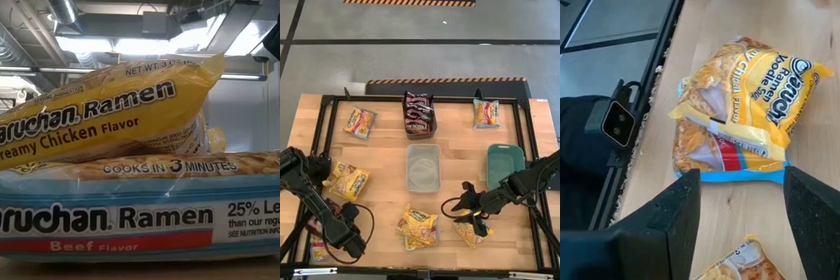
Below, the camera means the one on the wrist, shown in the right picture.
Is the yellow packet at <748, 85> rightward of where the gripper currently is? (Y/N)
Y
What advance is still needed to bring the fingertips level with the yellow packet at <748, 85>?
13.4 cm
